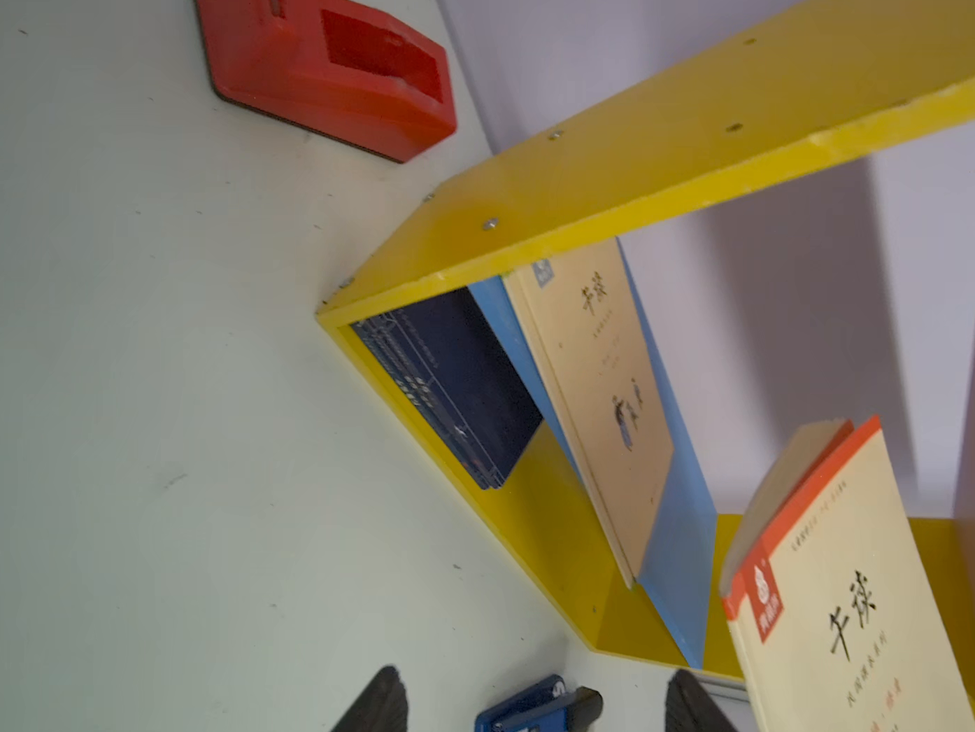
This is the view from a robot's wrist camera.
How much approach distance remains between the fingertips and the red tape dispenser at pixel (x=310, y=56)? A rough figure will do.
It's 28 cm.
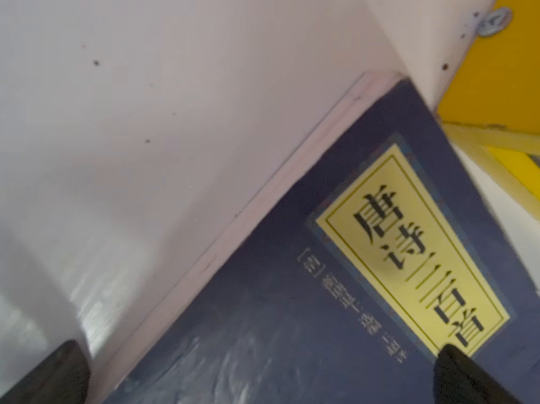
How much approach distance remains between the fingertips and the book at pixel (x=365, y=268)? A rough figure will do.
It's 2 cm.
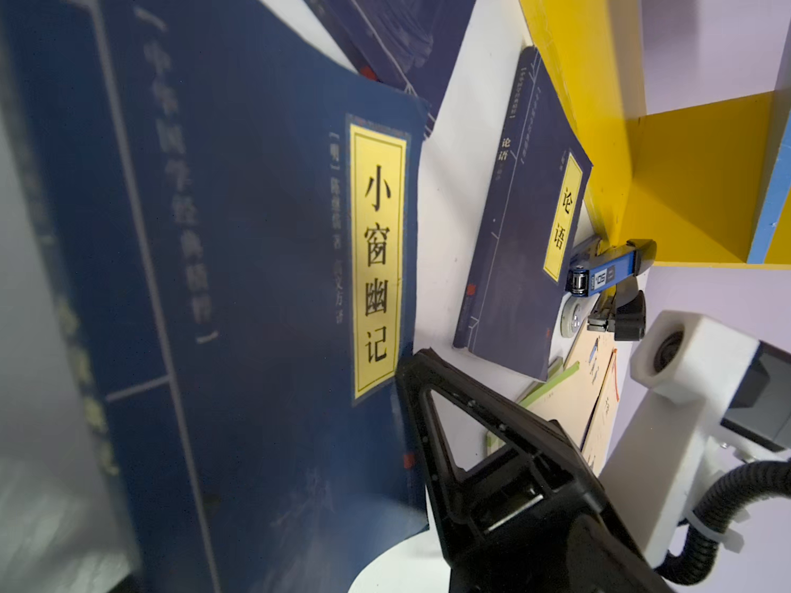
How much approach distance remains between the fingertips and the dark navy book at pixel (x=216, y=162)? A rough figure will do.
It's 3 cm.
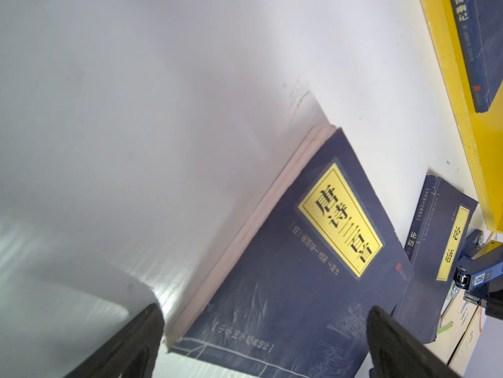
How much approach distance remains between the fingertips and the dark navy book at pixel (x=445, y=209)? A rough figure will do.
It's 15 cm.
